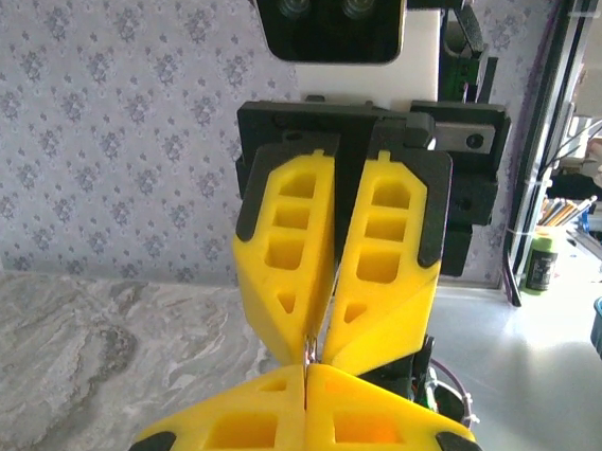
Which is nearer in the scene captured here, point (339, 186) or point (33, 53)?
point (339, 186)

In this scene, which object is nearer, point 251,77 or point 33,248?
point 251,77

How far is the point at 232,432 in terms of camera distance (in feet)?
0.236

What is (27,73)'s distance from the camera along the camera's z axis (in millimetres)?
702

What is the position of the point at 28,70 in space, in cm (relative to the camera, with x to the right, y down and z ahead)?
(-46.4, -26.4, 70.0)

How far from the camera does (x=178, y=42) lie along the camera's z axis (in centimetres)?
66.5

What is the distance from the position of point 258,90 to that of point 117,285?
1.371 ft

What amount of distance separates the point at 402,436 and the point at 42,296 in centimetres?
77.3

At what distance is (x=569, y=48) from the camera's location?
23.32 inches

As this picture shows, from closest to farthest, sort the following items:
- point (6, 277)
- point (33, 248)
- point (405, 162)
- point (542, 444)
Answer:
point (405, 162) < point (542, 444) < point (6, 277) < point (33, 248)

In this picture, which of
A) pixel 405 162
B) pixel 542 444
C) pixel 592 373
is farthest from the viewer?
pixel 592 373

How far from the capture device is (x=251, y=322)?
120mm

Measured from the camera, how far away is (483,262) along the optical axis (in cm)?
75.8

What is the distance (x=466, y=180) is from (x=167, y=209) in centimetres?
69.7

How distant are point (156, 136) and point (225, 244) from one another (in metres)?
0.231

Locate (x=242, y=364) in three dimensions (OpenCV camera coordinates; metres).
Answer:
(-0.080, 0.188, 0.556)

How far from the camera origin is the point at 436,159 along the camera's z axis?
5.00 inches

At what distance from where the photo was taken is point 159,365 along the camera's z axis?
54.8cm

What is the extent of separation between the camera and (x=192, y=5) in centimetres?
64.3

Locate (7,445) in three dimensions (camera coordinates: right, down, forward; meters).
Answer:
(-0.311, 0.233, 0.429)

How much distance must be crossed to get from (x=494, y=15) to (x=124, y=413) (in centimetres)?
73.2
